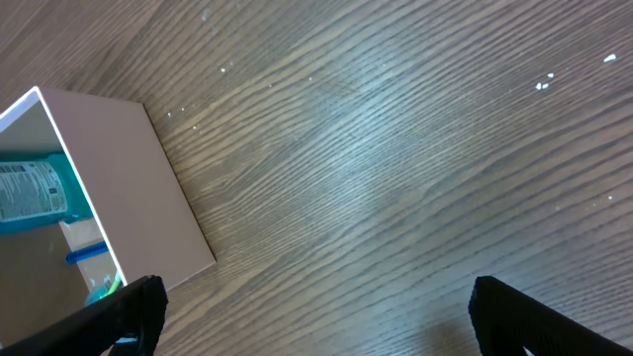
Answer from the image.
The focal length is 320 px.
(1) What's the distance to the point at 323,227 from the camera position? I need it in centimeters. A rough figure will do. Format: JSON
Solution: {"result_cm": 29}
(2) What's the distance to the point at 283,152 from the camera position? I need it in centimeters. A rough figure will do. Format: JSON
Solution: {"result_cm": 30}
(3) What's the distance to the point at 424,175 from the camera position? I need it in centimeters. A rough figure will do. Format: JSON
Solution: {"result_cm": 26}
